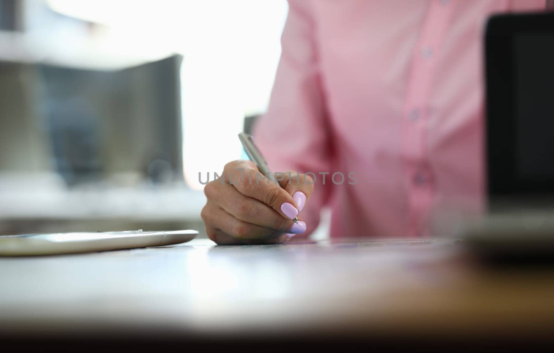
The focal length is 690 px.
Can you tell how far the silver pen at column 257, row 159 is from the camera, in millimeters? 647 millimeters
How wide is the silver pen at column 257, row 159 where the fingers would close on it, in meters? 0.011 meters
